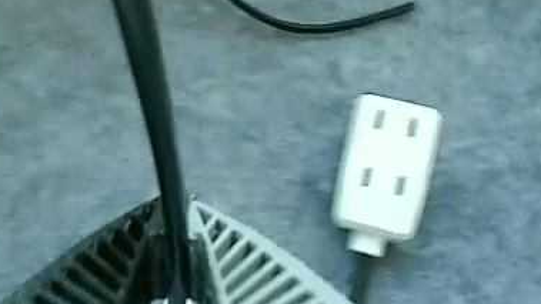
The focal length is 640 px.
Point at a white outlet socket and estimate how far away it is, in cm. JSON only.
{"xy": [388, 167], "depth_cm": 22.7}
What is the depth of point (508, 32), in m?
0.26
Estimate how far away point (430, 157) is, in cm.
22.7
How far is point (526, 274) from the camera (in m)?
0.24
